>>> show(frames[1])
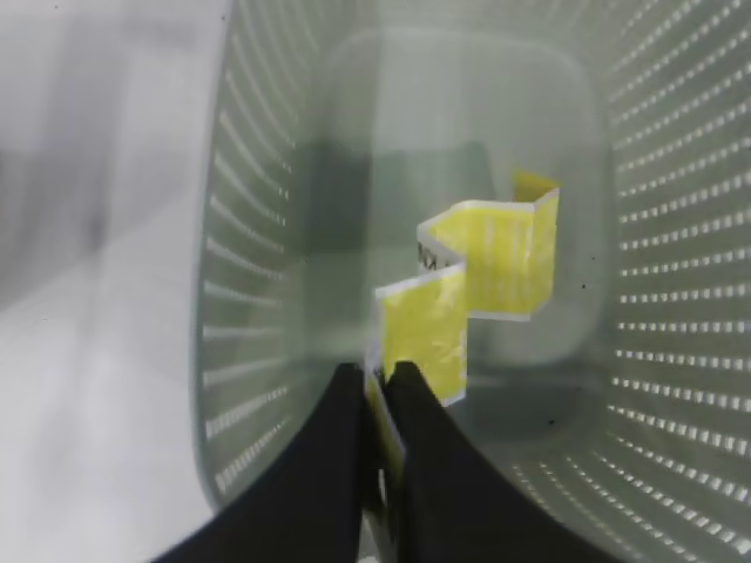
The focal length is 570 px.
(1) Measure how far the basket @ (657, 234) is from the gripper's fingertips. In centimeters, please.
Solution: 16.8 centimeters
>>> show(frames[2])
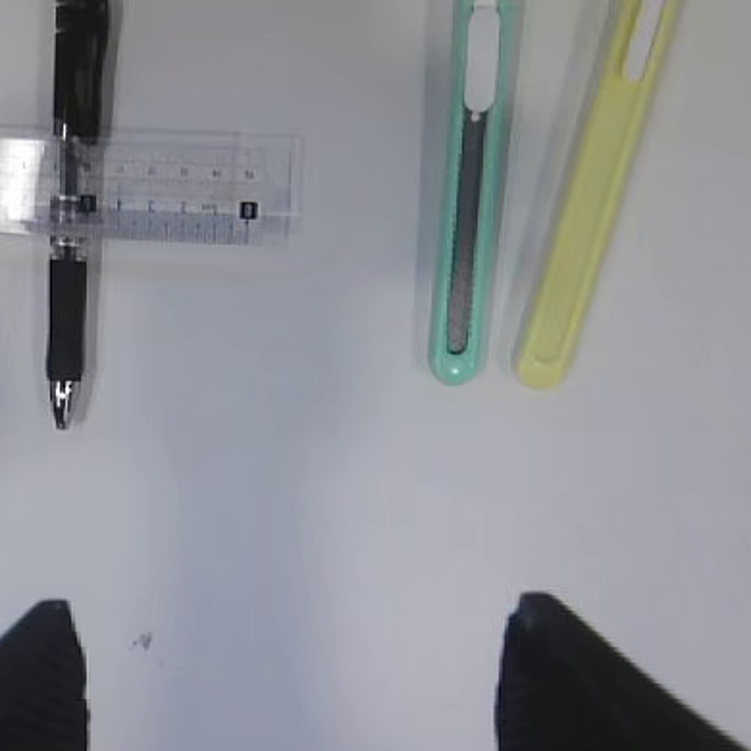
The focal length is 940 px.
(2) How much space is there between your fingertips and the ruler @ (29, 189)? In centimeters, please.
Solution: 22.0 centimeters
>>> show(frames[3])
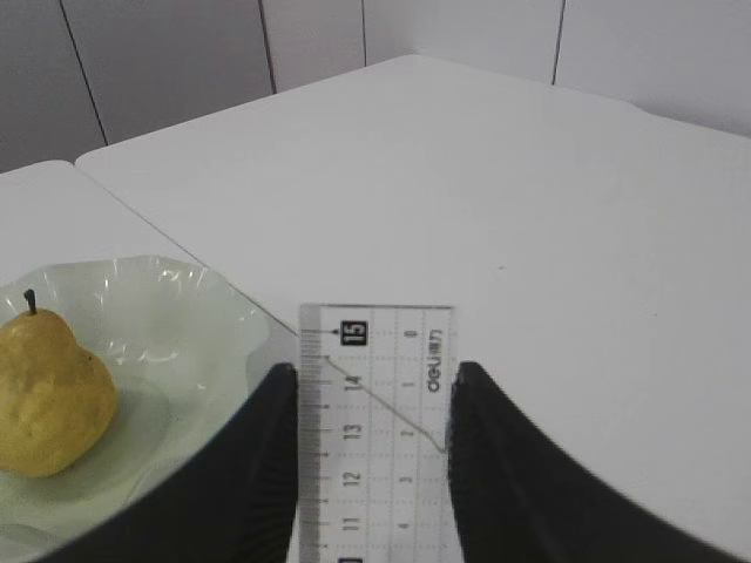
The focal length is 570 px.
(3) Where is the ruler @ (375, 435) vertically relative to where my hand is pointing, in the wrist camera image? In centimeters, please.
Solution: 0.8 centimeters down
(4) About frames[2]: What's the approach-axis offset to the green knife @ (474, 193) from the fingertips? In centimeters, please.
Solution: 18.5 centimeters
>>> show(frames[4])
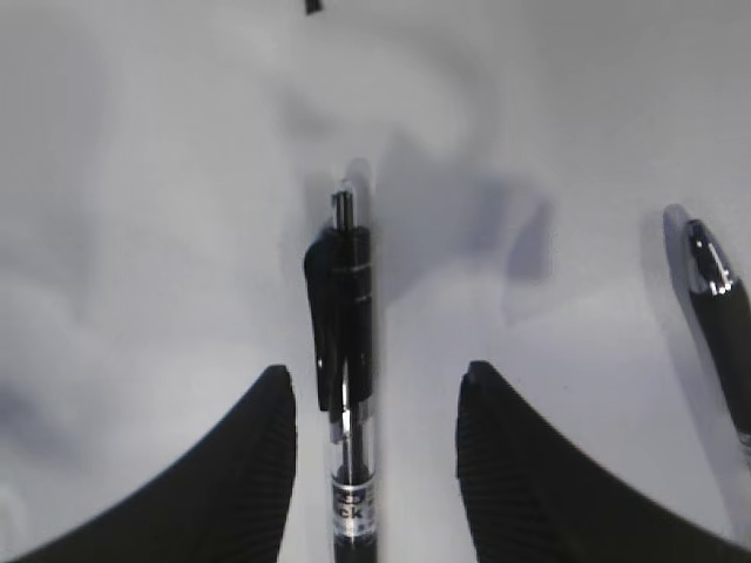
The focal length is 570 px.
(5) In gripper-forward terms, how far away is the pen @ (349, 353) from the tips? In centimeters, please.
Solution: 1.8 centimeters
